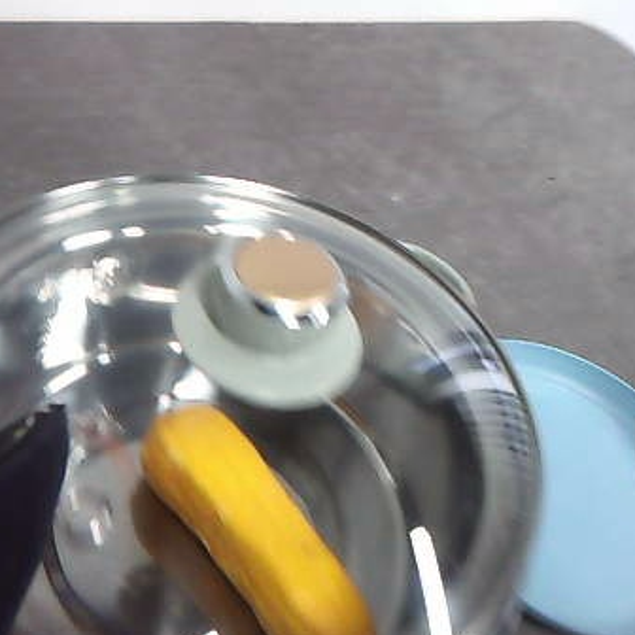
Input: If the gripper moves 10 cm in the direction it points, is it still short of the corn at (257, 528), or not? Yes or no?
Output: yes
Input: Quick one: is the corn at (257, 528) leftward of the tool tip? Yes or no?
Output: yes
